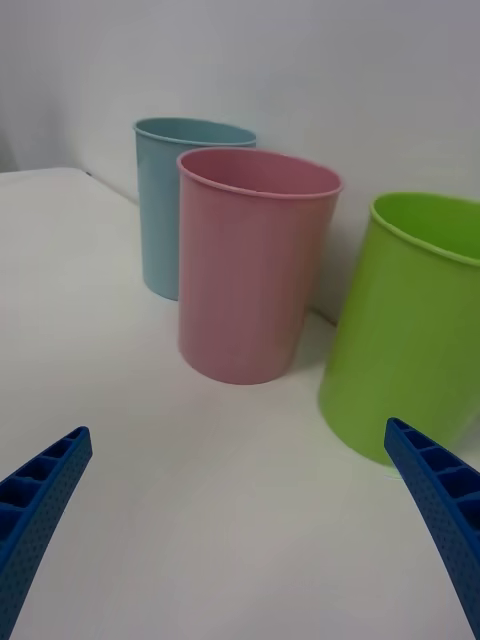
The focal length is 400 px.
Euclidean distance the pink bin near column 255, row 271 to the surface at column 150, row 534 (metres) ... 0.238
the pink bin near column 255, row 271/the surface at column 53, row 135 farther from lens ... surface at column 53, row 135
the surface at column 363, row 604 depth (from camera) (metres) ... 0.282
the surface at column 150, row 534 distance to camera (metres) ... 0.305
the surface at column 310, row 385 distance from the surface at column 99, row 41 (metres) ... 0.789
measured depth of the surface at column 354, row 362 (metres) ... 0.361
